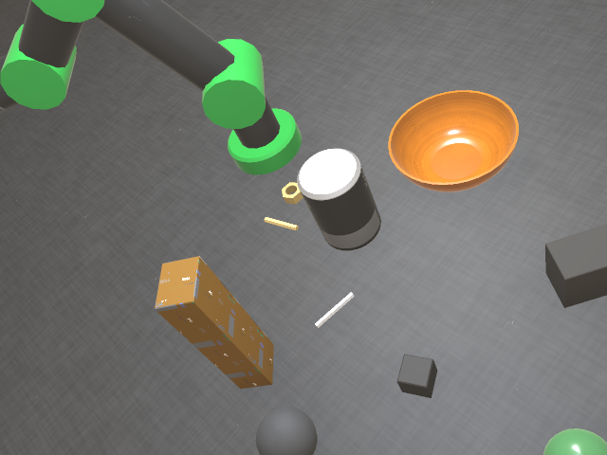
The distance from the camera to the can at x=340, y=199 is 0.641 m.
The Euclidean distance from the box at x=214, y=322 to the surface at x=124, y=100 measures 0.670 m.
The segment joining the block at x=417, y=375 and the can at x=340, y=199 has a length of 0.199 m.
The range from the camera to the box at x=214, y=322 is 0.539 m.
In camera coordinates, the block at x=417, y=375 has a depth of 0.572 m.
